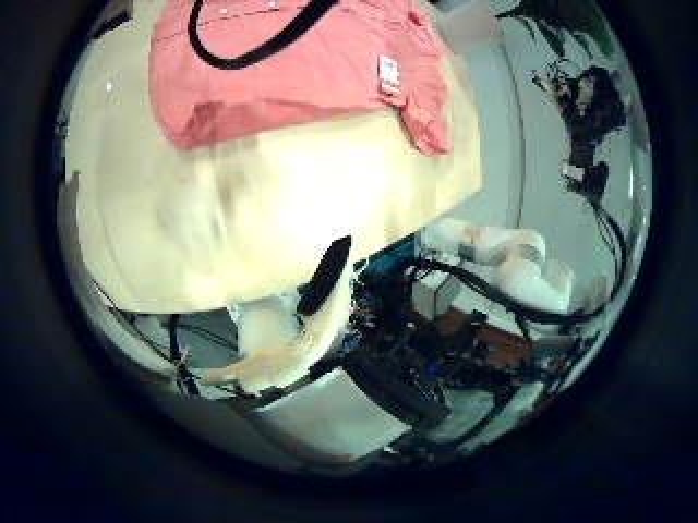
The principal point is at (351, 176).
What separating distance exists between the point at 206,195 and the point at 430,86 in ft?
1.547

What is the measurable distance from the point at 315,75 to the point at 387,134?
159 mm

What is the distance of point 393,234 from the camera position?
31.9cm

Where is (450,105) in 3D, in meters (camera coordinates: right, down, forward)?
(0.293, -0.210, 0.418)

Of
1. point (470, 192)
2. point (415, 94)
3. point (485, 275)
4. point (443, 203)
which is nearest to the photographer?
point (415, 94)

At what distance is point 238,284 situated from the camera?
0.175m

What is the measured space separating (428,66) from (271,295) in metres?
0.603

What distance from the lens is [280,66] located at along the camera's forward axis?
0.621 ft

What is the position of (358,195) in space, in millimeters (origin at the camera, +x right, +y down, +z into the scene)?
(12, 30, 269)

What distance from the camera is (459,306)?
3.505 feet

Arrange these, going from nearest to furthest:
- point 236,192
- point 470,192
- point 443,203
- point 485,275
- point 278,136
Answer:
point 236,192 → point 278,136 → point 443,203 → point 470,192 → point 485,275

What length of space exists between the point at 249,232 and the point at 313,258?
102 millimetres

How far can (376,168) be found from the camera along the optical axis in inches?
11.20

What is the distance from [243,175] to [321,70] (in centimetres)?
18.6

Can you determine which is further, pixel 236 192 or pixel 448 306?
pixel 448 306

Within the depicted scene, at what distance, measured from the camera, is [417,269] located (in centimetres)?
42.0

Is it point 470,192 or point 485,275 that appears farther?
point 485,275

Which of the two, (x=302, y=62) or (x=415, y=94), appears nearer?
(x=302, y=62)

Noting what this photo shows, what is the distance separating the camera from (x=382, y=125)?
0.942 ft

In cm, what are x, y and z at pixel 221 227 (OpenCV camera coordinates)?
(-16.2, 6.4, 16.6)

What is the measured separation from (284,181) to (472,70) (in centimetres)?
125.5

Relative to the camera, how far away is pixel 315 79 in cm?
21.7

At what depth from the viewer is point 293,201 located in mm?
215
